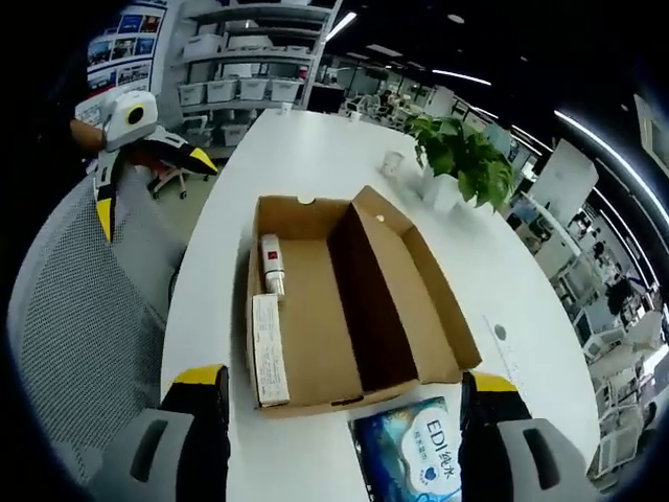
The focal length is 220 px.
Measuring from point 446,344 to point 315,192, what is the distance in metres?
0.436

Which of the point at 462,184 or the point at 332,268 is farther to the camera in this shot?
the point at 462,184

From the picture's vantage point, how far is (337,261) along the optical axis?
375 mm

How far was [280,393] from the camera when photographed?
169 millimetres

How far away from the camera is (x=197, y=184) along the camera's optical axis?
1.623 m

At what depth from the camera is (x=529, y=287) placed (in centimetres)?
54.8

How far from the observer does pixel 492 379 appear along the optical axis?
82 mm

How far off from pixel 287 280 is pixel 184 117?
2.304 metres

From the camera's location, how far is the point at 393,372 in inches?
8.71

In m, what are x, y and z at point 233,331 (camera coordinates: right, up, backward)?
(-0.146, -0.080, -0.254)

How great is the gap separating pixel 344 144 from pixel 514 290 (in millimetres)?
850

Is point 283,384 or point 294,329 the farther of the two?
point 294,329

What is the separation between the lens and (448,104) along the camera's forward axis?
14.583 ft

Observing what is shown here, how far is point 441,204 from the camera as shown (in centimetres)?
64.2

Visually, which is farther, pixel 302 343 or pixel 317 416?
pixel 302 343

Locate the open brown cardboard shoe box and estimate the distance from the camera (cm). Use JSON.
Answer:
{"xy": [345, 303], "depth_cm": 32.7}

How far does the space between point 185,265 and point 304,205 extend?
0.221 metres

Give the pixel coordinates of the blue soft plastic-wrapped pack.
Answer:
(411, 460)

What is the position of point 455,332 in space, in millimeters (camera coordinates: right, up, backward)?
(175, -100, -314)
